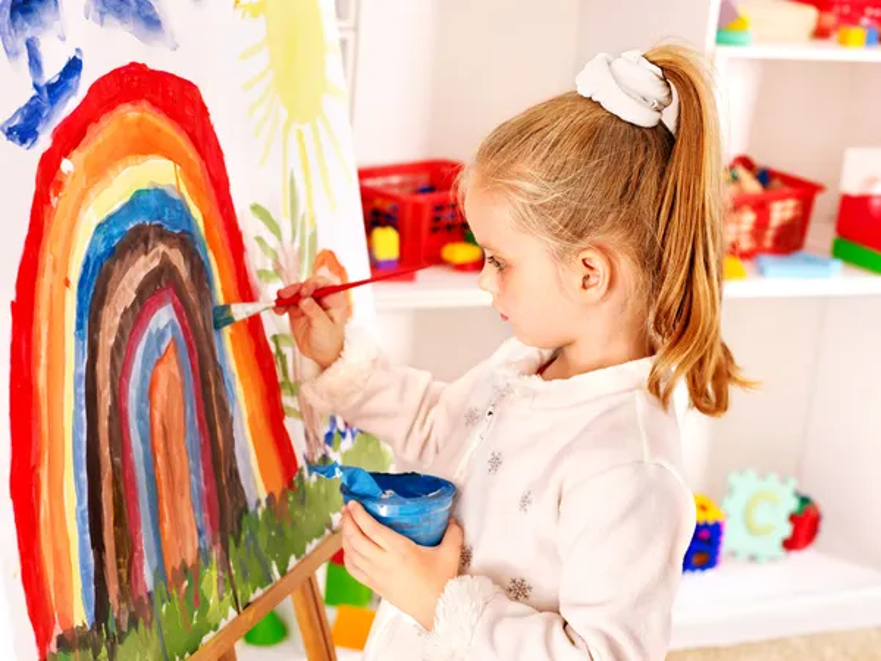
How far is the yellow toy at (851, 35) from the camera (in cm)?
215.5
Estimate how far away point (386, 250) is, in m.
1.960
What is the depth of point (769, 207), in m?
2.254
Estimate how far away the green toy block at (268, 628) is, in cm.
201.8
